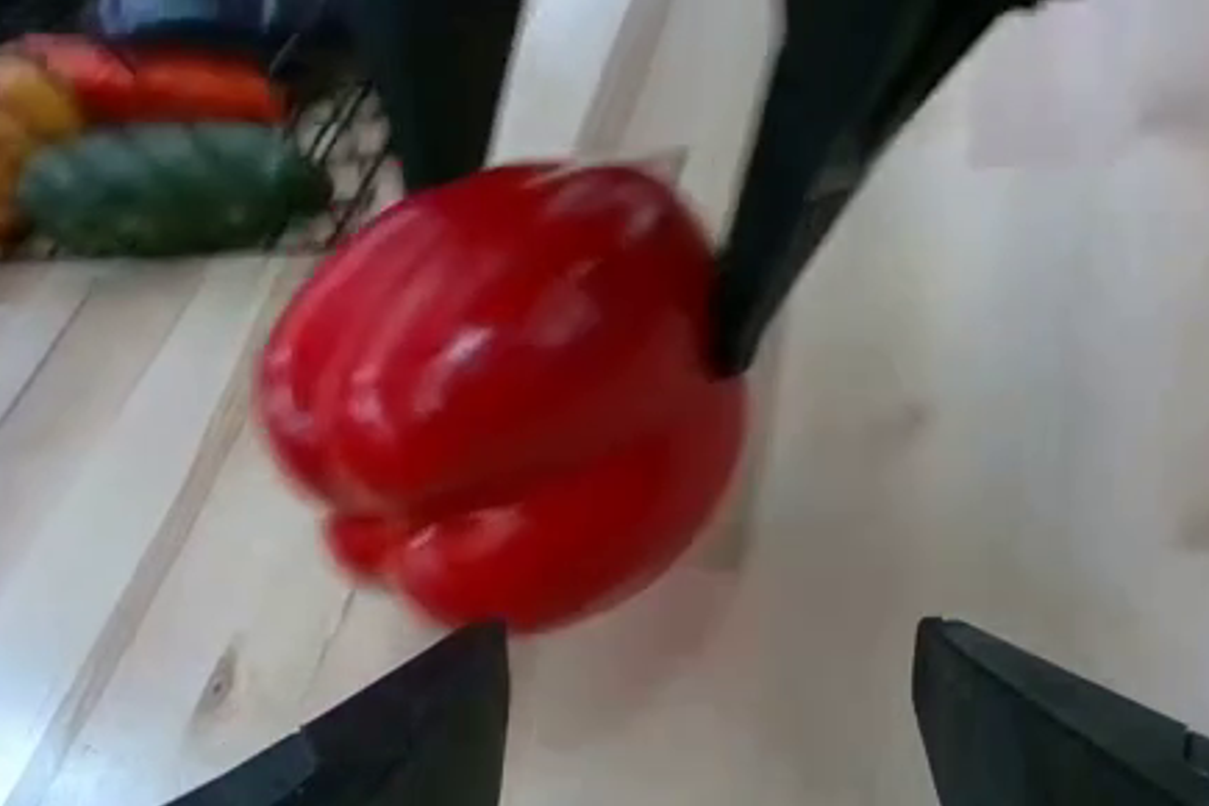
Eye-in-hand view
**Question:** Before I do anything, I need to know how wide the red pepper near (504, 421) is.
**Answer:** 7.0cm

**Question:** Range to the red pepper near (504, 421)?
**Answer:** 13.1cm

